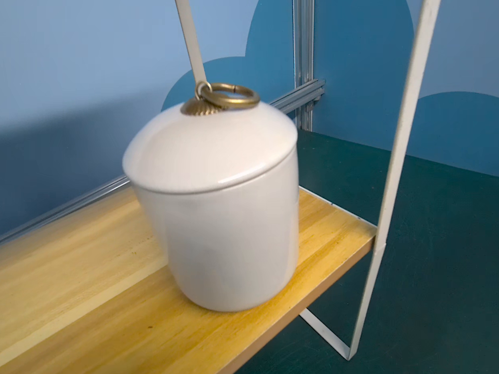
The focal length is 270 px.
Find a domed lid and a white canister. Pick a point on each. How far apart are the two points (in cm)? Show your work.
Domed lid: at (188, 153), depth: about 9.3 cm
White canister: at (210, 168), depth: about 9.0 cm
Offset across the image: about 1.0 cm
Depth offset = 9.3 - 9.0 = 0.3 cm
Distance = sqrt(offset across the image^2 + depth offset^2) = sqrt(1.0^2 + 0.3^2) = 1.0 cm
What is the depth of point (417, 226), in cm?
37.6
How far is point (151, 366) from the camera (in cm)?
12.8
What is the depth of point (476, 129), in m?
0.505
